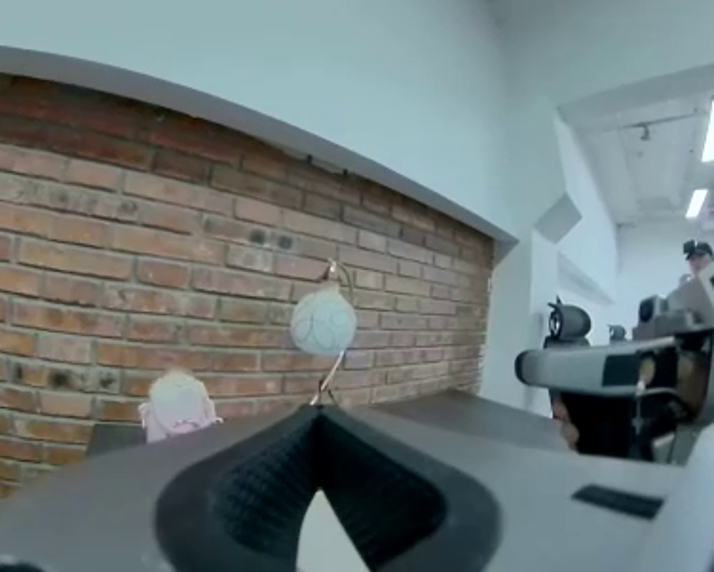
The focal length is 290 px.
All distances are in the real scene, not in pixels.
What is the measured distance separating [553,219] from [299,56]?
126.7 centimetres

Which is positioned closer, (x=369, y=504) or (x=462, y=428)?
(x=369, y=504)

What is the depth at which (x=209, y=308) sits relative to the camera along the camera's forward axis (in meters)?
0.562

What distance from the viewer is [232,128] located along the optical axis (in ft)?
1.867

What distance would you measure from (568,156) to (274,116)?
1416 millimetres

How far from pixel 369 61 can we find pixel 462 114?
0.461 m

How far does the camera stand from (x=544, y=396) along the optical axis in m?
1.268

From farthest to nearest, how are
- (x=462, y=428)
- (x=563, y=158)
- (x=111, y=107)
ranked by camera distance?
(x=563, y=158)
(x=462, y=428)
(x=111, y=107)

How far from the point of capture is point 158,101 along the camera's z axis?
1.354 ft

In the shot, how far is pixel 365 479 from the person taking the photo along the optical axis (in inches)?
3.00

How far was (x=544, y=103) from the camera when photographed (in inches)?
45.11

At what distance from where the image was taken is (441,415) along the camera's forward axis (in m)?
0.833

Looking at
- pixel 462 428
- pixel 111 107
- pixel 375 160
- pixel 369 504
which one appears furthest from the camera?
pixel 462 428

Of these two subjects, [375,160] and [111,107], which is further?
[375,160]

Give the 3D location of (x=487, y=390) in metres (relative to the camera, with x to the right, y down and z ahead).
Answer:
(0.606, 0.485, 1.266)

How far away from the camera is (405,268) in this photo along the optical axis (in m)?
0.937

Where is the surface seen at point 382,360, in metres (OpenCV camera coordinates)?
(0.081, 0.230, 0.884)

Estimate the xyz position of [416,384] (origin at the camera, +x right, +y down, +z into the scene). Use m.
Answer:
(0.214, 0.349, 0.994)

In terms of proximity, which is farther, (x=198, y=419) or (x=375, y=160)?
(x=375, y=160)

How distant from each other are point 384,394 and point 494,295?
0.753 meters

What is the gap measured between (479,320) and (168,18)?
4.735ft

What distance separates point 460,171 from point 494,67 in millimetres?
875

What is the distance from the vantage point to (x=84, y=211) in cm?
39.2
